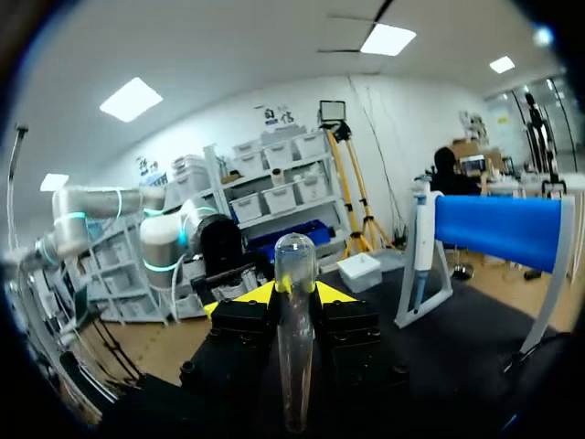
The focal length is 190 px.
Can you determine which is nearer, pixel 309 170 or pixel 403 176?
pixel 309 170

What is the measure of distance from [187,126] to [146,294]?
2522mm

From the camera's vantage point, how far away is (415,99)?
2.38m

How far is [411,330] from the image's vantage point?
0.29 metres

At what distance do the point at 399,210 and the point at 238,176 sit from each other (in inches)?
84.74

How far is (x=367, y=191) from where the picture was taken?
7.852ft

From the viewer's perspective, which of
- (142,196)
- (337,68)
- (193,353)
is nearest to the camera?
(142,196)

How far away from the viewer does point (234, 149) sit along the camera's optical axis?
1.83 m

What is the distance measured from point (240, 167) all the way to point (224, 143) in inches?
26.52

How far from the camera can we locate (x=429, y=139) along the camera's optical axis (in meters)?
2.44

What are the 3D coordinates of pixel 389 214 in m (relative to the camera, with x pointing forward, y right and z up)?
(2.437, 1.287, -0.011)

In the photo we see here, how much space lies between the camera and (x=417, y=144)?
242.7cm

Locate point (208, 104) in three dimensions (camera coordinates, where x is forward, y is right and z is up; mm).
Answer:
(2140, -1195, 1489)

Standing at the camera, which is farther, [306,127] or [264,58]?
[306,127]

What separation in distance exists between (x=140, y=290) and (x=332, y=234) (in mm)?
2588

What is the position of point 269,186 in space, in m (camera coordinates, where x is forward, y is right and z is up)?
(2.222, -0.316, 0.321)

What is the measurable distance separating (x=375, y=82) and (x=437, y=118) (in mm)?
1329

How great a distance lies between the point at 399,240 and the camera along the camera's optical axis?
2.41m

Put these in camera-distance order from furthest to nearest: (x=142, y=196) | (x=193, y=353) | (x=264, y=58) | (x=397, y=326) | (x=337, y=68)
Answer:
1. (x=337, y=68)
2. (x=264, y=58)
3. (x=193, y=353)
4. (x=142, y=196)
5. (x=397, y=326)

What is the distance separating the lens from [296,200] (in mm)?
1877

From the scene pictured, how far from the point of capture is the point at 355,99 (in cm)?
230.7

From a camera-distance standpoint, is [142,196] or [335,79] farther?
[335,79]

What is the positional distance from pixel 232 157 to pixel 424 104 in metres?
3.25
